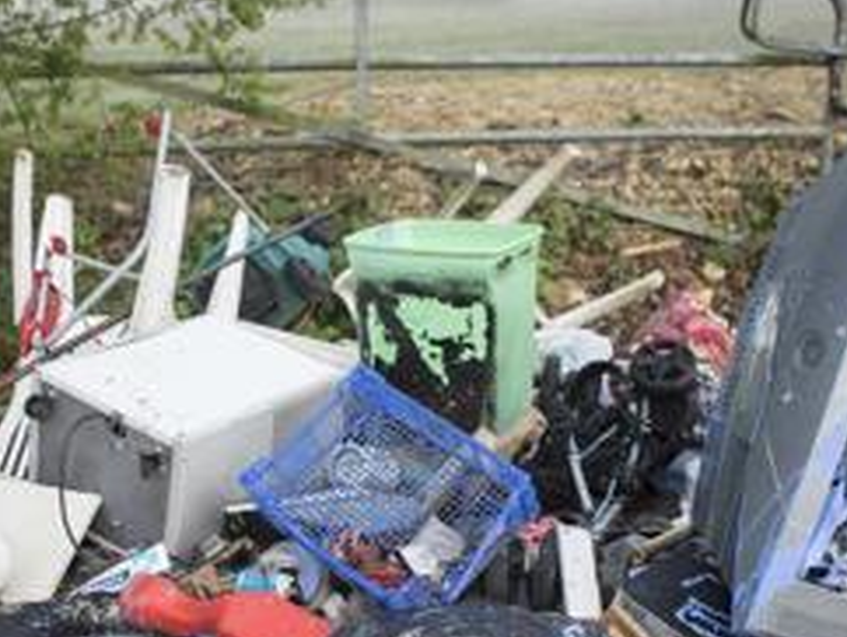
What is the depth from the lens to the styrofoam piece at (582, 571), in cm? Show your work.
Edges: (576, 526), (583, 619)
Real span across the view: about 26.8 cm
Apparent span = sqrt((583 - 576)^2 + (619 - 526)^2) = 93 px
Focal length: about 1140 px
Distance = focal length * real span / apparent span = 1140 * 26.8 / 93 = 328.5 cm
